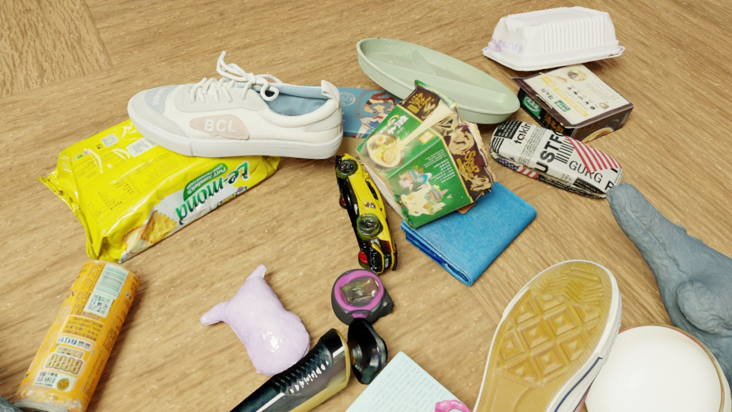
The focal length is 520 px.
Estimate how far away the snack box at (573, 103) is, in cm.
71.8
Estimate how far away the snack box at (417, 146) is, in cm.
57.0
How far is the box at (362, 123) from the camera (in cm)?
67.9
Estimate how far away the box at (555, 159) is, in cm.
65.4
